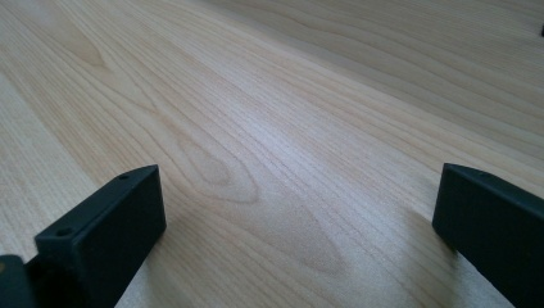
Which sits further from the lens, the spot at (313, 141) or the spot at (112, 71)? The spot at (112, 71).
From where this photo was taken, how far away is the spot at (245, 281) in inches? 4.6 in.
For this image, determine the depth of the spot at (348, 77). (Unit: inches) 7.9 in.
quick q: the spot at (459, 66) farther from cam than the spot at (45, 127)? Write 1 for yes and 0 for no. 1
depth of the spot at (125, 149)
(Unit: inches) 6.2 in.
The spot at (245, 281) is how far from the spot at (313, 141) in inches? 3.3 in.
